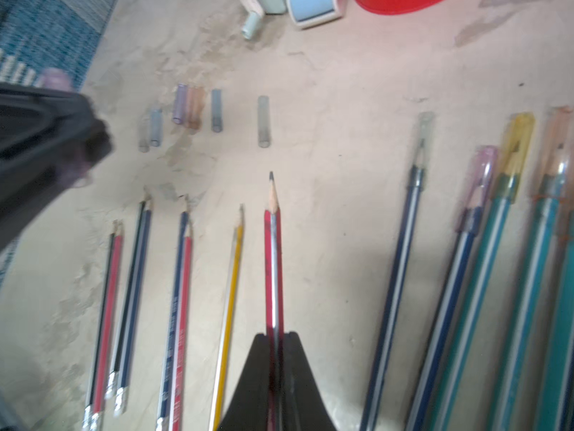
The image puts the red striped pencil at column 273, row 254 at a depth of 4.0 inches.
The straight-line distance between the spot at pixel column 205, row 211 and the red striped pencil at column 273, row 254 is 5.4 inches.
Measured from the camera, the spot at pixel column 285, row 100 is 8.4 inches away.
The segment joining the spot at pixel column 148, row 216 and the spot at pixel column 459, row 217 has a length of 10.3 inches.
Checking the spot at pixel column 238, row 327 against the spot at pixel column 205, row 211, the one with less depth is the spot at pixel column 238, row 327.
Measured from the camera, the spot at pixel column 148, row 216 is 9.6 inches away.
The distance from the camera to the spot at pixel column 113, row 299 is 9.2 inches.
